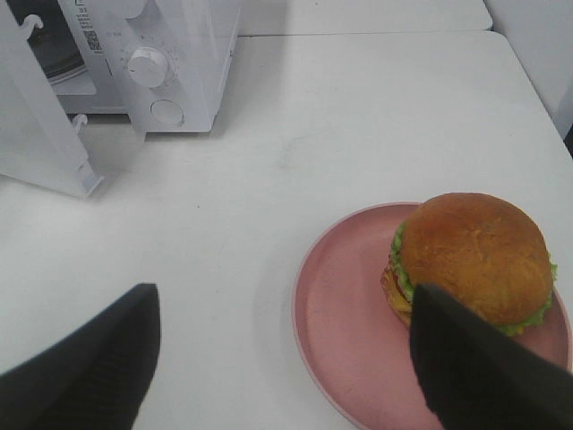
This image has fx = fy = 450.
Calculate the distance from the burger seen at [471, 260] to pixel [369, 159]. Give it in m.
Approximately 0.232 meters

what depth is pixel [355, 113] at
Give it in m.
Approximately 0.564 meters

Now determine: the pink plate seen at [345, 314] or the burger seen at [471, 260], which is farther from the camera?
The pink plate

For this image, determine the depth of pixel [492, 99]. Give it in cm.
Approximately 57.1 centimeters

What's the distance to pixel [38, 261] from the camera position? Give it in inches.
Approximately 17.1 inches

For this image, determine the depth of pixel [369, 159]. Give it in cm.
Approximately 50.6 centimeters

